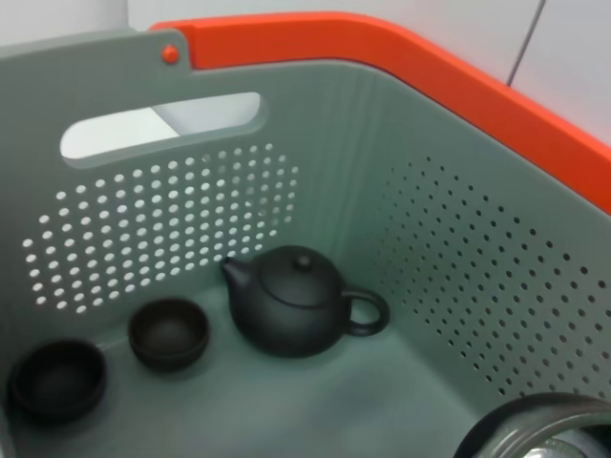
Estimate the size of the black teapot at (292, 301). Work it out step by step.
True span: about 8.7 cm
Endpoints: (232, 313), (359, 288)
Span in the image = sqrt((359 - 232)^2 + (313 - 288)^2) = 129 px
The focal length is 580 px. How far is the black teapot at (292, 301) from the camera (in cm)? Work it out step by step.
Distance from the camera = focal length * true span / span in the image = 580 * 8.7 / 129 = 39.1 cm
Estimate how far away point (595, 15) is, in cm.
24.7
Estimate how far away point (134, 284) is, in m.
0.36
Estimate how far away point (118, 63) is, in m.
0.27
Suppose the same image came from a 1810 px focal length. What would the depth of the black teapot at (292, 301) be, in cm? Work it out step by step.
Distance from the camera = focal length * true span / span in the image = 1810 * 8.7 / 129 = 122.1 cm
